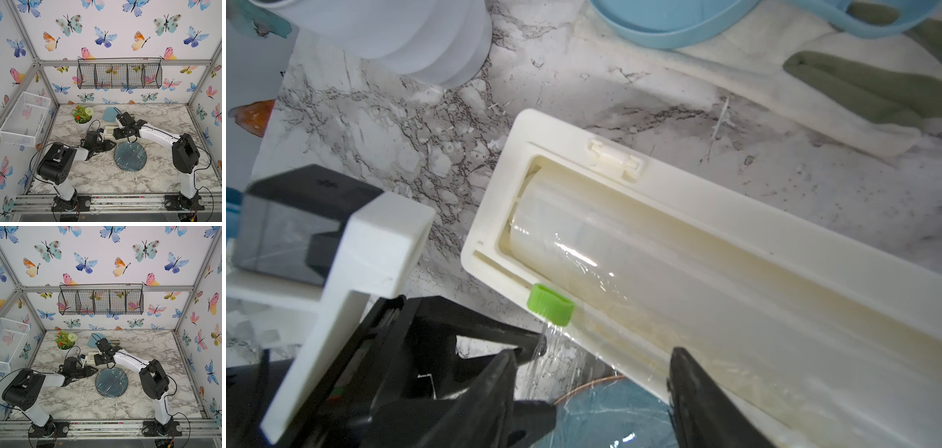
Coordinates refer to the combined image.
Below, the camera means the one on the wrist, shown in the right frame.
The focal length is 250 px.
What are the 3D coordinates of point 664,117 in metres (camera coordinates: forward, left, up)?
(0.192, -0.061, 0.075)

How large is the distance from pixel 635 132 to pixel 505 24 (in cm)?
16.5

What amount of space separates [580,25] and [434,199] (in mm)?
199

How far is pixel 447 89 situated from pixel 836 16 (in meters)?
0.295

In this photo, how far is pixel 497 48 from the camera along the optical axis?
0.237 metres

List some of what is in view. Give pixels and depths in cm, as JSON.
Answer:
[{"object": "dispenser box", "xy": [711, 217], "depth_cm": 11.0}]

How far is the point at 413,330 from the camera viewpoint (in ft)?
0.456

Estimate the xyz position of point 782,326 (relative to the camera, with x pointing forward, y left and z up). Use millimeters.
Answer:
(100, -79, -39)

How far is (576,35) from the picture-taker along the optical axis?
0.216 metres

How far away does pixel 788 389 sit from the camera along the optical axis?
100mm

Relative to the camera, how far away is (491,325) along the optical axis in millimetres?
149

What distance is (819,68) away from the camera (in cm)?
15.9

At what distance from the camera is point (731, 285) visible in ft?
0.348

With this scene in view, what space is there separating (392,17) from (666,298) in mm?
226

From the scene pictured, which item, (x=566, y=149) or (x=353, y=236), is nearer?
(x=353, y=236)

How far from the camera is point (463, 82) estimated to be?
24.3 cm
